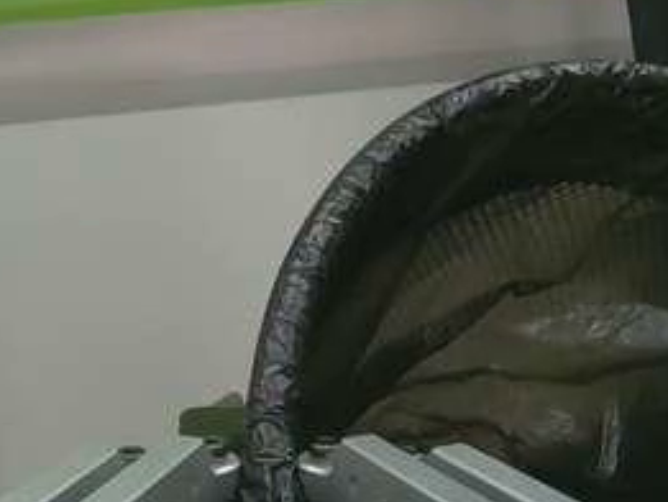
Question: Depth reading at the point at (x=456, y=65)?
Answer: 0.894 meters

Question: The point at (x=625, y=24) from the point at (x=241, y=75), distance?
Answer: 0.361 meters

Question: Distance of the point at (x=14, y=349) from camera < 0.5 meters?
Answer: no

Question: Find the depth of the point at (x=344, y=21).
Answer: 0.868 meters

Question: i need the depth for the point at (x=65, y=288)
Answer: 0.792 meters

Question: Please determine whether the point at (x=42, y=208) is closer to the camera than the point at (x=625, y=24).
Answer: yes

Question: Depth reading at the point at (x=241, y=75)?
Answer: 0.840 meters

